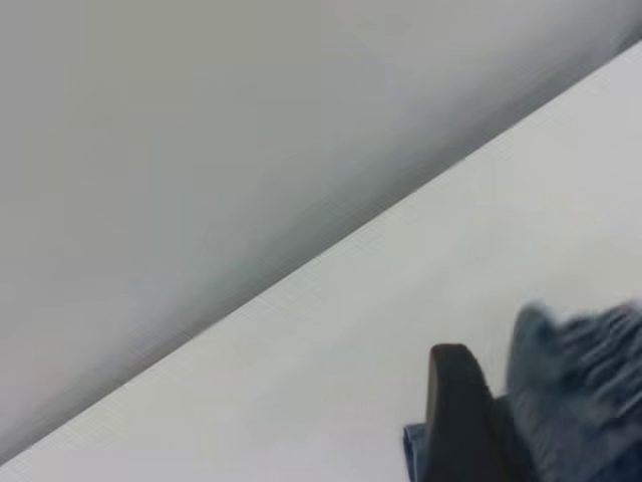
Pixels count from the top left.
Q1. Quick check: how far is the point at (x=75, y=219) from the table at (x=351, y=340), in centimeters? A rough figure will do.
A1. 24 cm

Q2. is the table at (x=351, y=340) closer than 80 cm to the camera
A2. Yes

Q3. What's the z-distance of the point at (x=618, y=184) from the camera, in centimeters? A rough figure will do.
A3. 56 cm

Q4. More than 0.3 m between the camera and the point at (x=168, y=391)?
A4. Yes

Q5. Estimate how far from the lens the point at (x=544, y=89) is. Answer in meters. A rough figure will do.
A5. 0.70 m

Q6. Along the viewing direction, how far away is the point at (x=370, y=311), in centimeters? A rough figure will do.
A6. 54 cm

